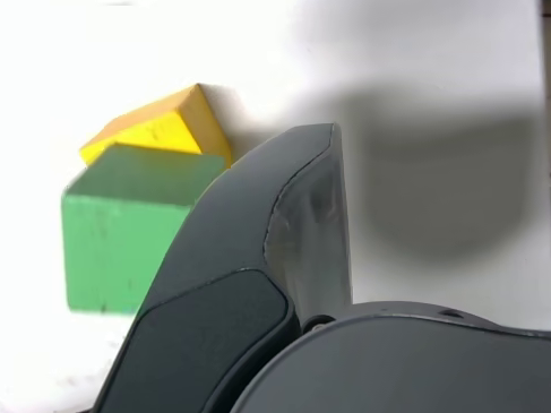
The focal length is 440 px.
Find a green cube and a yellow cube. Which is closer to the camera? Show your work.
Green cube: at (127, 207), depth ≈ 12.8 cm
Yellow cube: at (179, 122), depth ≈ 15.4 cm
Compare the depths: 12.8 < 15.4
Answer: green cube
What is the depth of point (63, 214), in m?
0.128
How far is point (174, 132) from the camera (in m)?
0.156
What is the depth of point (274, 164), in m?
0.099
